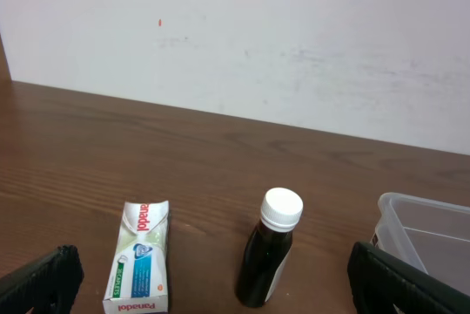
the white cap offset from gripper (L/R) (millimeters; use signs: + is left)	-56
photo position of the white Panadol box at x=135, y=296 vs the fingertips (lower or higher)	lower
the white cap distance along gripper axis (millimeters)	106
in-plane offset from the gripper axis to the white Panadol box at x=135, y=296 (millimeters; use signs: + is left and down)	(+58, +125)
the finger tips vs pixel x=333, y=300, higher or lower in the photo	higher
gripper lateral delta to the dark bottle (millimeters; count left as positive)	-48
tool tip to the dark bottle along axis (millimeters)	98
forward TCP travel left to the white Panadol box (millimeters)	82
